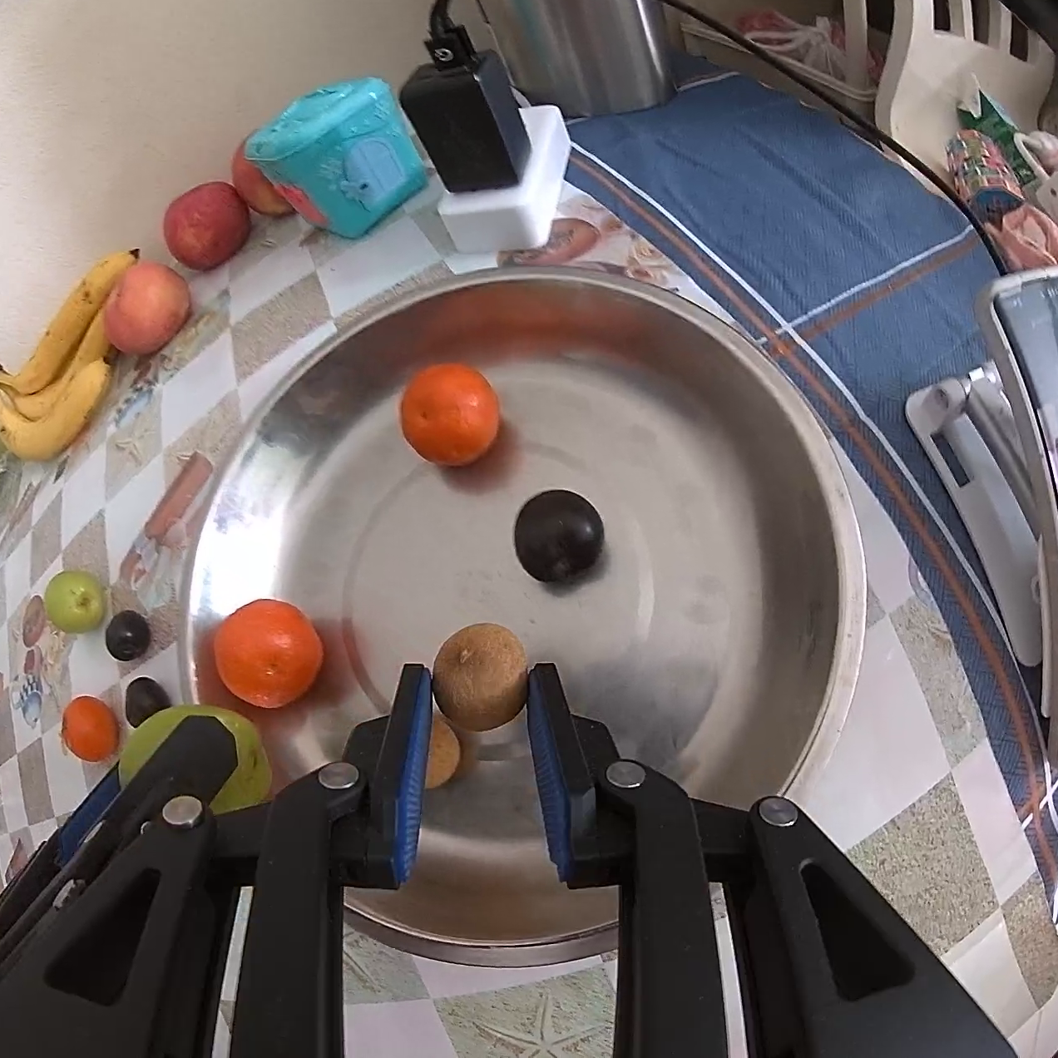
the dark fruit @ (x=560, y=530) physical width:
0.027 meters.
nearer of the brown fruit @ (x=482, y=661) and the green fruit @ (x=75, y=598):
The brown fruit.
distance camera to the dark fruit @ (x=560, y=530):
0.147 meters.
